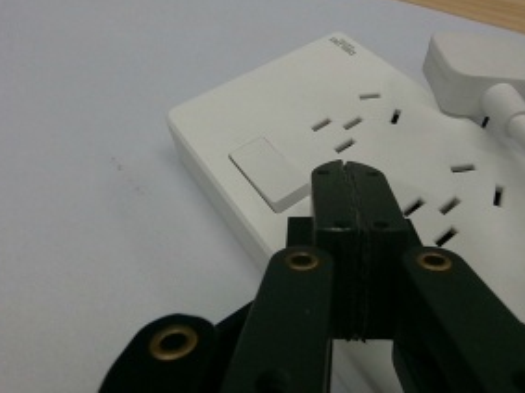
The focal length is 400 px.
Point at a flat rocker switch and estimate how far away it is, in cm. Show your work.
Position in the image: (269, 171)
Endpoints: (254, 186), (286, 160)
Size in pixels = √((286 - 254)² + (186 - 160)²) = 41 px
Actual size ≈ 1.3 cm
Distance = focal length × actual size / size in pixels = 400 × 1.3 / 41 = 12.7 cm
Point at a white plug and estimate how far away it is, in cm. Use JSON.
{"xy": [483, 67], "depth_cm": 13.5}
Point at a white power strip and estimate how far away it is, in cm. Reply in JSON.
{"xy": [399, 147], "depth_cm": 13.4}
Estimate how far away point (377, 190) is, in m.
0.09
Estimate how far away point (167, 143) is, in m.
0.17
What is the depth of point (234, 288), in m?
0.13
